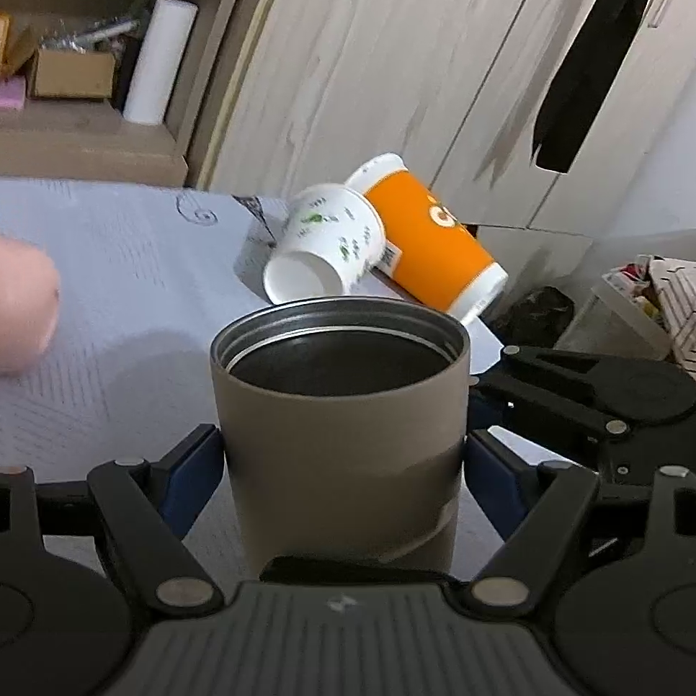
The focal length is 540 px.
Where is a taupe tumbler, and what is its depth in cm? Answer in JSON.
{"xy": [382, 413], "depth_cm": 11.2}
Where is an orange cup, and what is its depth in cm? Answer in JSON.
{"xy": [434, 257], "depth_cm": 38.7}
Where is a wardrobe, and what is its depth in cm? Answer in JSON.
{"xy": [410, 33], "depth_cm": 64.3}
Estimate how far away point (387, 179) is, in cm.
40.3
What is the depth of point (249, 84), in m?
0.596
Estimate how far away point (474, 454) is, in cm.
12.9
